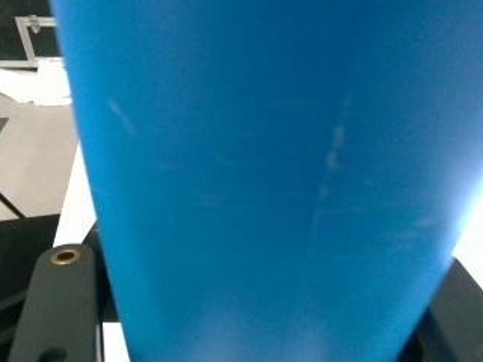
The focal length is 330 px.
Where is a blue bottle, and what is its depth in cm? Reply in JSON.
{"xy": [296, 124], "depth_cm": 4.0}
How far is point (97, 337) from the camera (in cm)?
6.1
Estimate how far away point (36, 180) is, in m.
1.288
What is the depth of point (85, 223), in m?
0.244
